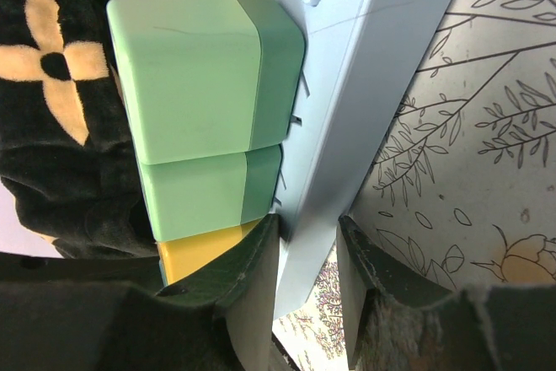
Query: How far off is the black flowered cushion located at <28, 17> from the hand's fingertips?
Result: About 14.2 inches.
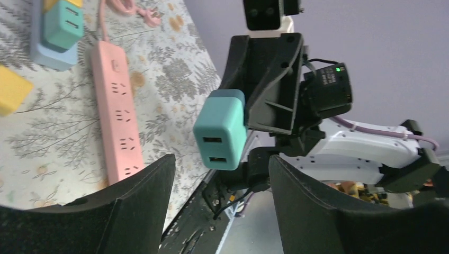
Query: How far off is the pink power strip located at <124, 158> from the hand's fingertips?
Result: About 8.5 inches.
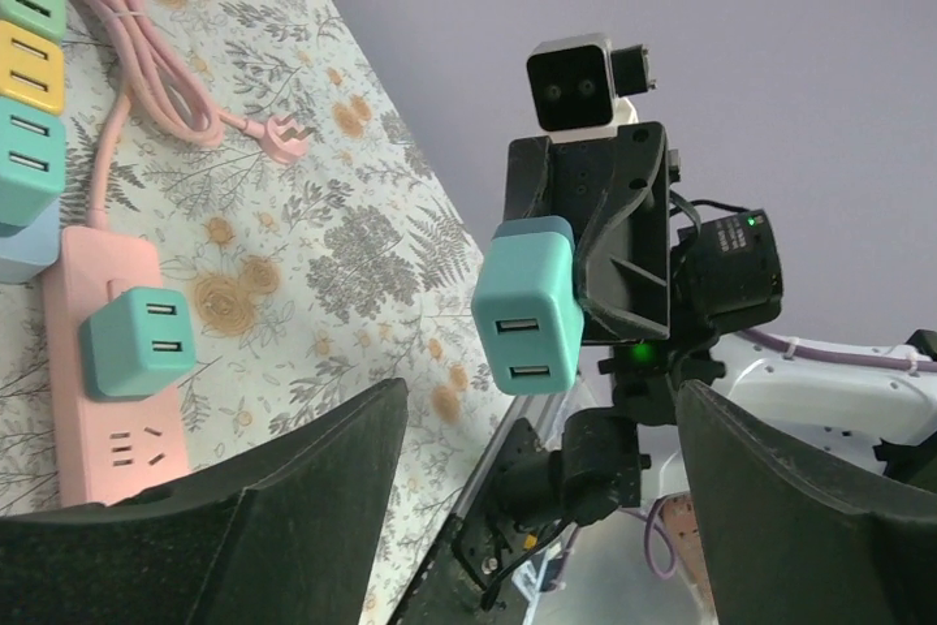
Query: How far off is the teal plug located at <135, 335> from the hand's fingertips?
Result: About 7.8 inches.
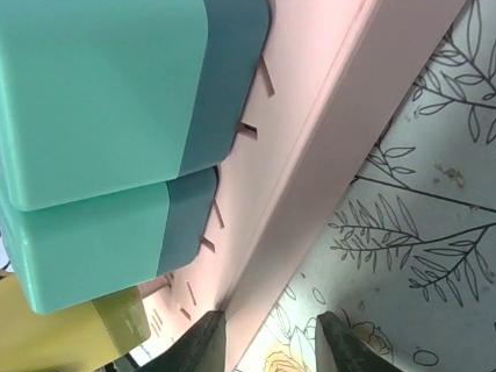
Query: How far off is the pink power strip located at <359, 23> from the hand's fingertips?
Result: About 3.7 inches.
